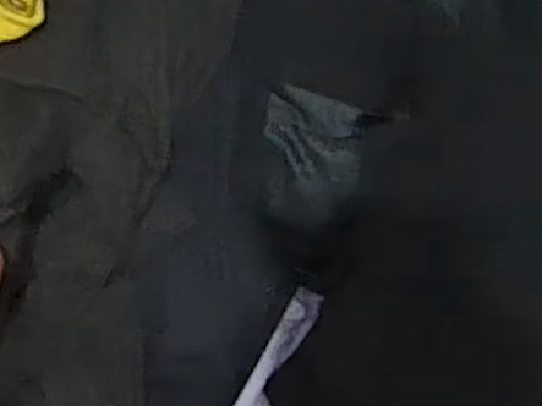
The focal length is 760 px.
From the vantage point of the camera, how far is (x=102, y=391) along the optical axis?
0.539 meters

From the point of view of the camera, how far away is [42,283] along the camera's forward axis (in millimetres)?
516

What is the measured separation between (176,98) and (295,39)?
93 millimetres

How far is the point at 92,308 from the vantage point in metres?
0.529

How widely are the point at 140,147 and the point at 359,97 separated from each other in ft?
0.522

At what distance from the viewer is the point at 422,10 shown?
0.570 metres

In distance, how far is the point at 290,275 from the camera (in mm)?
567

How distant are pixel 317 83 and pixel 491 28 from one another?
0.475ft

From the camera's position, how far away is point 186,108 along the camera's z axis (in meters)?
0.532

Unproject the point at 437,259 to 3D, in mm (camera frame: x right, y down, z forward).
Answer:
(130, 44, 581)

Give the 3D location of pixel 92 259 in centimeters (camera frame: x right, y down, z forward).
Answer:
(-11.7, 3.9, 52.2)

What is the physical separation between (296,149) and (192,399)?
196 millimetres

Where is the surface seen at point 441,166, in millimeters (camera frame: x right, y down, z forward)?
(131, -28, 579)

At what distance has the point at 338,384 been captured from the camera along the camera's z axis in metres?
0.580

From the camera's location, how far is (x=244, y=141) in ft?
1.783

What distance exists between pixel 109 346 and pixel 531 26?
15.61 inches

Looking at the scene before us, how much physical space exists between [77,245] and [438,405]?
0.963 ft

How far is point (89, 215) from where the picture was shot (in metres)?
0.516
